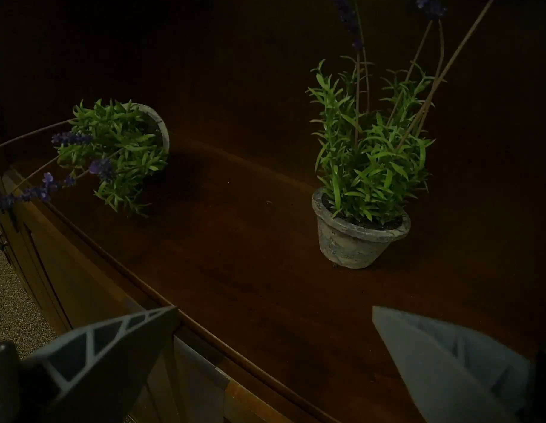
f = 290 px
So how far is the surface at <450, 420> from the surface at <182, 280>?
a. 5 inches
b. 16 inches
c. 9 inches

c.

Range to the surface at <182, 280>?
a. 10 inches
b. 16 inches

a.

Where along the depth axis is the surface at <286, 88>, counting from the camera?
a. 8 inches
b. 4 inches
c. 16 inches
d. 2 inches

c.

What's the distance to the surface at <93, 72> from the camera position?
a. 8 inches
b. 5 inches
c. 19 inches
d. 12 inches

c.

